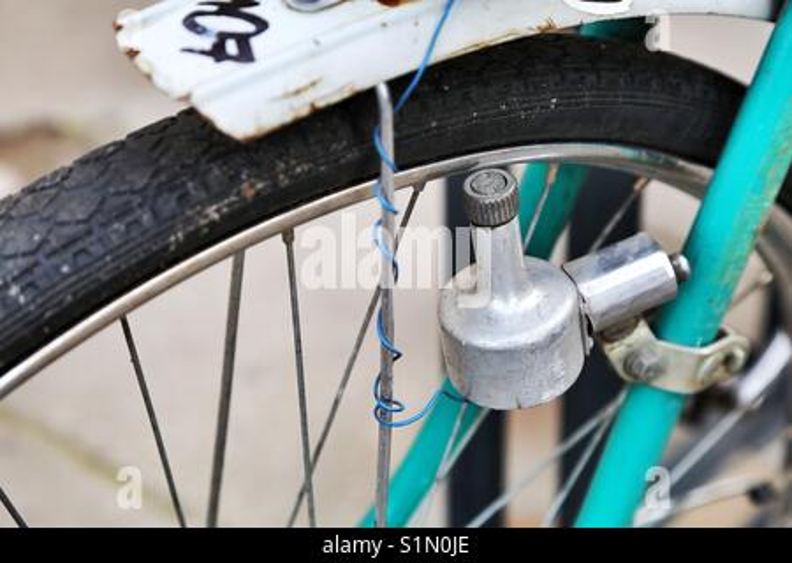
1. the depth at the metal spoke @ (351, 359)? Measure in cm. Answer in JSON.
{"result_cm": 63.0}
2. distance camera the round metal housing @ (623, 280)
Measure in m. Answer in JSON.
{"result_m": 0.599}
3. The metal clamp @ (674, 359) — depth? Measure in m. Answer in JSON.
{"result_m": 0.637}
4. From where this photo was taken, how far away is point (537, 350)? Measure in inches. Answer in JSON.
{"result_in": 22.4}
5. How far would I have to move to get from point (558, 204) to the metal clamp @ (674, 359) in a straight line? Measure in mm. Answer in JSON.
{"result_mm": 65}
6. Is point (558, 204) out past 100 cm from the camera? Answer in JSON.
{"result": false}
